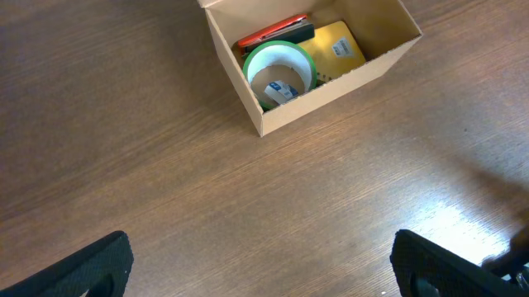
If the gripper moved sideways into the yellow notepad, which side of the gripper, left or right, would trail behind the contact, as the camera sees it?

left

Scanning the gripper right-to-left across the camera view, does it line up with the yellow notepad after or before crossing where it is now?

before

